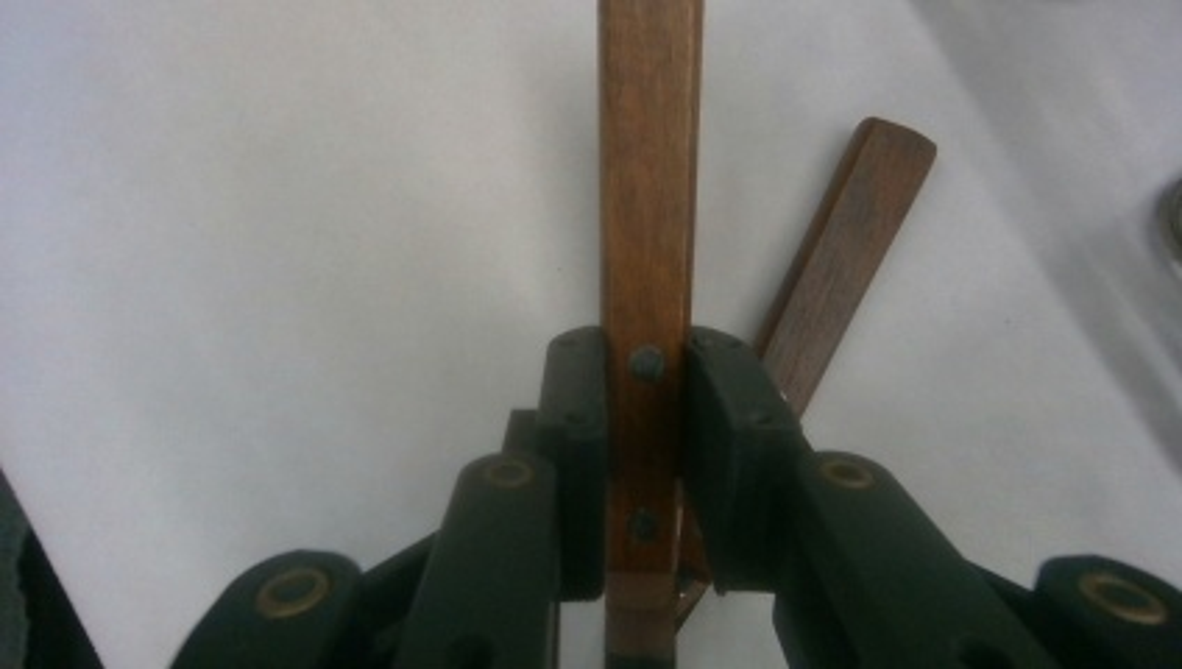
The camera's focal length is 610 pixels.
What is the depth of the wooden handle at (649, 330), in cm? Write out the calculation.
True span ≈ 1.1 cm
Opposite edges: (606, 330), (687, 330)
Span in pixels = 687 − 606 = 81 px
Distance = focal length × true span / span in pixels = 610 × 1.1 / 81 = 8.3 cm
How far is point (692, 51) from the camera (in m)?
0.076
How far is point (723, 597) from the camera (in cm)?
12.8
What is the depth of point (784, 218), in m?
0.130
